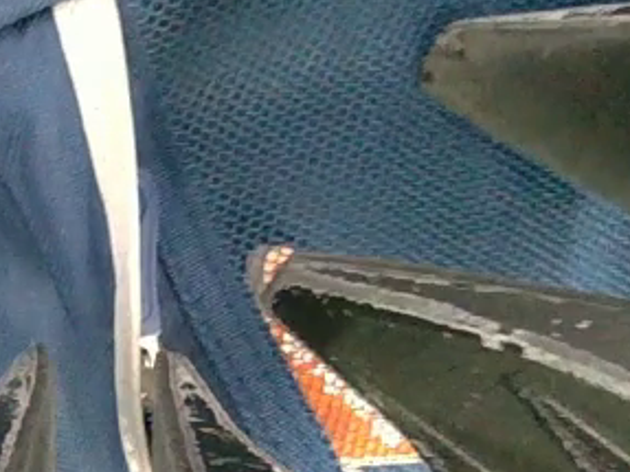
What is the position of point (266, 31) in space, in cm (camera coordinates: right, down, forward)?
(-0.9, -3.4, 16.0)

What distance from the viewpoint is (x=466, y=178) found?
182 millimetres

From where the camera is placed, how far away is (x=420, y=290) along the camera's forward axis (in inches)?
4.92

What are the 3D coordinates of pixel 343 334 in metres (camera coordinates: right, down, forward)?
(0.003, 0.014, 0.135)

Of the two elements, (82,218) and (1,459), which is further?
(82,218)

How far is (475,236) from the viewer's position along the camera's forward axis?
0.18 meters

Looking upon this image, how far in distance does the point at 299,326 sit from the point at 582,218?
0.07m

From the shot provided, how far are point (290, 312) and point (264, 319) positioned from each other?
0.117 ft

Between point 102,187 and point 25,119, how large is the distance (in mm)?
16

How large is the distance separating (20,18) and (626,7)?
0.09m

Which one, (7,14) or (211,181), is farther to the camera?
(211,181)

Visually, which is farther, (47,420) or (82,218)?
(82,218)

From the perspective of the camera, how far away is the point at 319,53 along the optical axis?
16.5 cm

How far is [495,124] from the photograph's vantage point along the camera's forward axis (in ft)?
0.58

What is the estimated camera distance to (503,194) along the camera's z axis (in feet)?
0.61

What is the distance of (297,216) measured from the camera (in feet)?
0.56

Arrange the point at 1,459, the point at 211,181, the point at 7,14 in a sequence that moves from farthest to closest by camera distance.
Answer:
the point at 211,181 → the point at 7,14 → the point at 1,459

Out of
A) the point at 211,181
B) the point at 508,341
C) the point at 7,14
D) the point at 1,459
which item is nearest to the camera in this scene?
the point at 1,459

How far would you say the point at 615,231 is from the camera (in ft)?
0.64

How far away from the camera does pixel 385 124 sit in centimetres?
17.3

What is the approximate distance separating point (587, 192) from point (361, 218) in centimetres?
3.9

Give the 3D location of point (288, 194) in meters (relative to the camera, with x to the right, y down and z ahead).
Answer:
(-0.005, -0.007, 0.171)

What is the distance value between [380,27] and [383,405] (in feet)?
0.22
